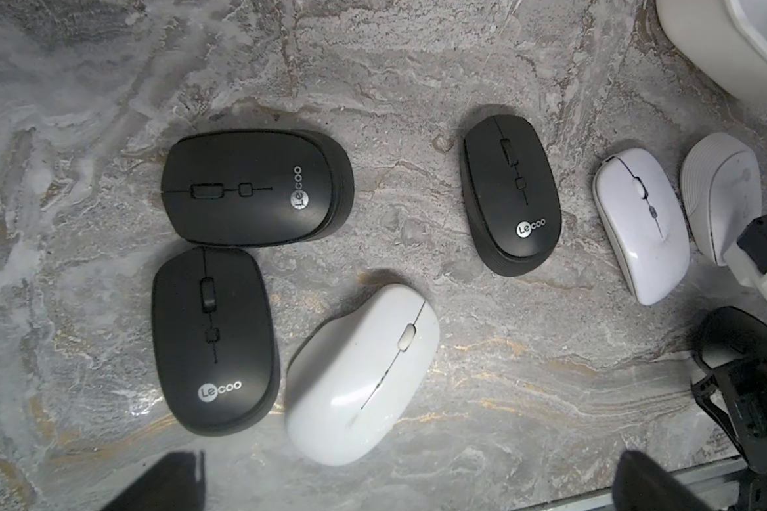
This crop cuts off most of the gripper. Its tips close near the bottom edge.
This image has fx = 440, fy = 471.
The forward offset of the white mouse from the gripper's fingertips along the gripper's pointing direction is 12.5 cm.
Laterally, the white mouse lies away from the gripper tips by 2.6 cm left.
